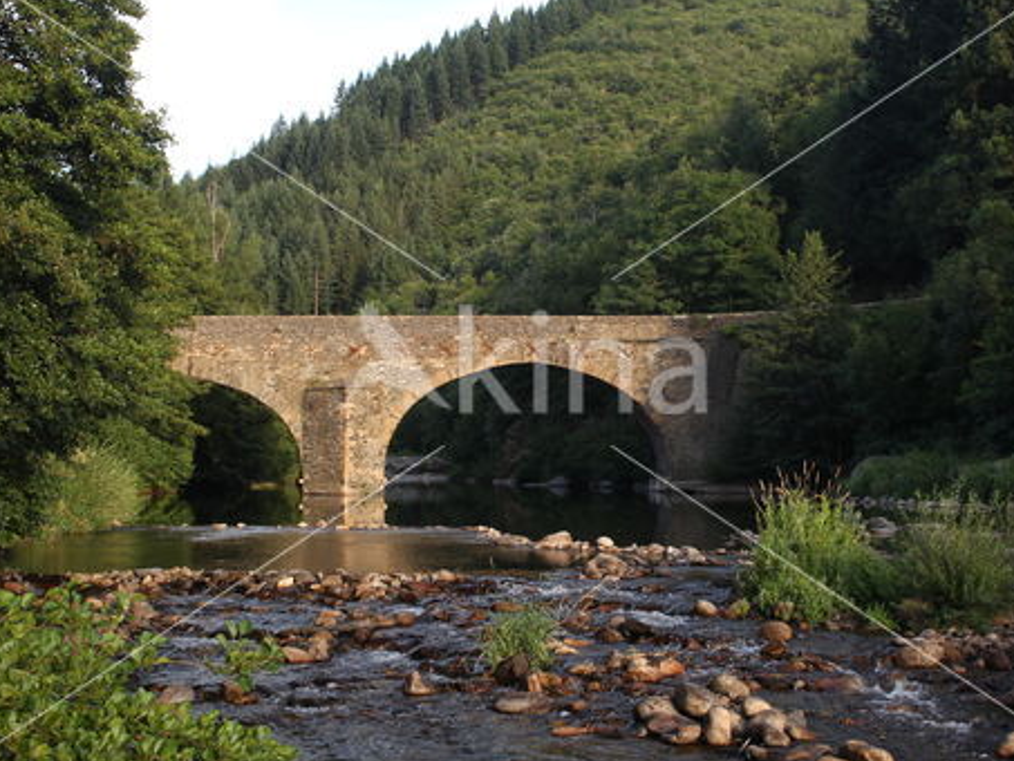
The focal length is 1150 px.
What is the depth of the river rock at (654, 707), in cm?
647.7
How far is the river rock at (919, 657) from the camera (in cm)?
783.2
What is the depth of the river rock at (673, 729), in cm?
619.1
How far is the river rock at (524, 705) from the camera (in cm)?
676.2
